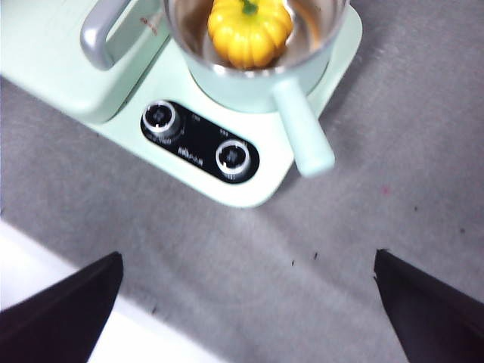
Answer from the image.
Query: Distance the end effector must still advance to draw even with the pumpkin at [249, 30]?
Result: Approximately 241 mm.
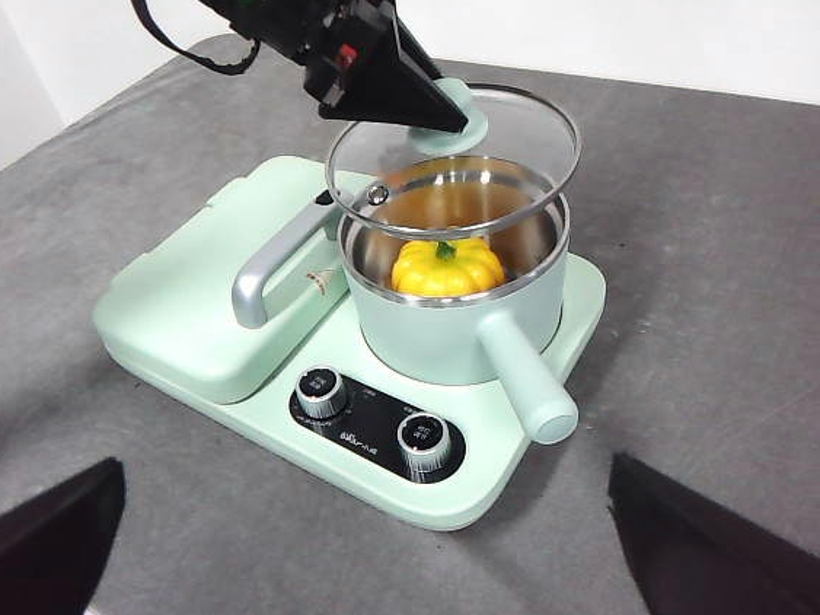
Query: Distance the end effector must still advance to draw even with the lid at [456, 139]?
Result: Approximately 349 mm.
